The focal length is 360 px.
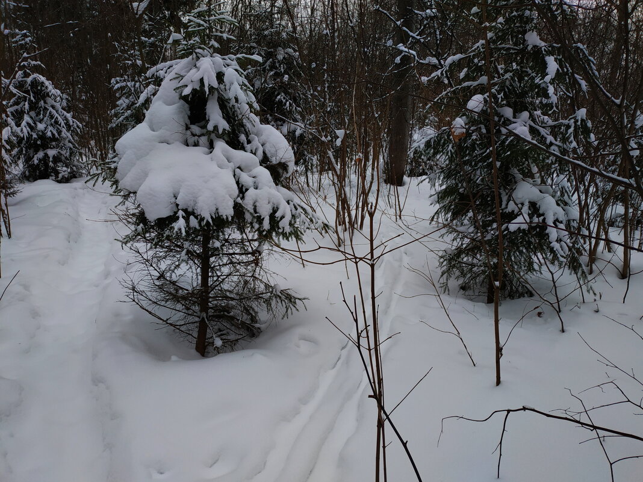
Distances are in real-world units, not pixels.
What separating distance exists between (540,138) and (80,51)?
15.6m

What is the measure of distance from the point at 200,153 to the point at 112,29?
936cm

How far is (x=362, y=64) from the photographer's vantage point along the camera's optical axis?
17.8ft

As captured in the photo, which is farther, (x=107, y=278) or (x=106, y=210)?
(x=106, y=210)

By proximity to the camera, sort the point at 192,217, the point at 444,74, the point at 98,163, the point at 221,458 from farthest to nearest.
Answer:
1. the point at 444,74
2. the point at 98,163
3. the point at 192,217
4. the point at 221,458

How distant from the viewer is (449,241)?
18.8ft

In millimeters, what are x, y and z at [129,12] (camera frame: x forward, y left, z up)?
(6492, 3465, 4111)

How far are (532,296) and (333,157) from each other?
11.3 feet

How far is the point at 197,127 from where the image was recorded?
277 cm

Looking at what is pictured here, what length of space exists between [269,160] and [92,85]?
43.1 ft

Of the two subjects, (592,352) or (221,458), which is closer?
(221,458)

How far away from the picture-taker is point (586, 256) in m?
4.70

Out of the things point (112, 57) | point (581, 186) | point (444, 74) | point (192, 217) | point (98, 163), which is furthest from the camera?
point (112, 57)

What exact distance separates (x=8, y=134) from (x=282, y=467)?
9.48m

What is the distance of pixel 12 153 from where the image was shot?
10594mm

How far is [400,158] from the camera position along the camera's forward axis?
920 centimetres

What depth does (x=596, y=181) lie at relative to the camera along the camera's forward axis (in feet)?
14.6

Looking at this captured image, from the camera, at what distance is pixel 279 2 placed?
9.01m

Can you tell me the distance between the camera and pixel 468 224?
4.15m

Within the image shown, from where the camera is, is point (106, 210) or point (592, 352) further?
point (106, 210)

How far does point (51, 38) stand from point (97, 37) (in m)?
1.72

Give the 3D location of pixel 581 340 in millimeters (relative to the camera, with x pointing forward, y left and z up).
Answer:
(3066, -2210, -850)

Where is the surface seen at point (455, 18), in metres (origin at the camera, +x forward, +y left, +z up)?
(4.53, -1.68, 2.79)
